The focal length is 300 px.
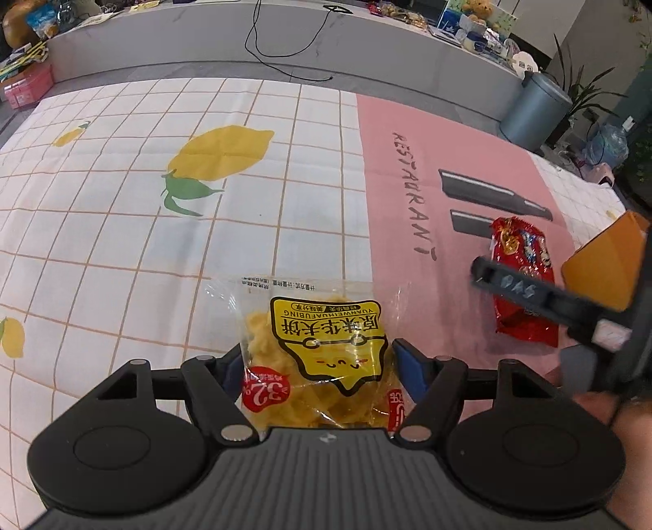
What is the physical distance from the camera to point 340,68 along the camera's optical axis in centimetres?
113.6

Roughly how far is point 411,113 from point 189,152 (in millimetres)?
273

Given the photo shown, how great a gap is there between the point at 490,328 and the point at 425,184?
0.150 m

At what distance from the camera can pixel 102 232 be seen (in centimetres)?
19.1

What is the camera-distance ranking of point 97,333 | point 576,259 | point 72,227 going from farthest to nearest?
point 576,259 > point 72,227 > point 97,333

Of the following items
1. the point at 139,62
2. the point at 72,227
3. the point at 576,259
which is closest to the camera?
the point at 72,227

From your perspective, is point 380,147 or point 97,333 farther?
point 380,147

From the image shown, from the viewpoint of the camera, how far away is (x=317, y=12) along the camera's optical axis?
35.07 inches

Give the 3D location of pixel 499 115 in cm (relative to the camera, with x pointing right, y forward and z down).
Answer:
(91.2, 125.8, -83.3)

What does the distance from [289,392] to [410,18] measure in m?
1.597

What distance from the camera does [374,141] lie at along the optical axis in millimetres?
297

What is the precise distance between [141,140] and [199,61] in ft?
4.036

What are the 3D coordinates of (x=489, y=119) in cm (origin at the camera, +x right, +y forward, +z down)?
(85.2, 128.1, -80.3)

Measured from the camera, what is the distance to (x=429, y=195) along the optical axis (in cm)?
27.2

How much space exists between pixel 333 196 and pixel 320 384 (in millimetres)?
170

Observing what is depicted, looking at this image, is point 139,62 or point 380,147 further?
point 139,62

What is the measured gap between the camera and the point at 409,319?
20.8 cm

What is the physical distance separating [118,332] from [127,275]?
1.63 inches

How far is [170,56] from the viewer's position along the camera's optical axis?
3.275 ft

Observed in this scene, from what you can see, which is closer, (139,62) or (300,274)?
(300,274)

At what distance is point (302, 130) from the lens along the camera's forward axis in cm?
28.4

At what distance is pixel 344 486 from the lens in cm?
4.7

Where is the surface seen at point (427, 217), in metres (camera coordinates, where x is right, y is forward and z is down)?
(0.090, 0.258, -0.050)
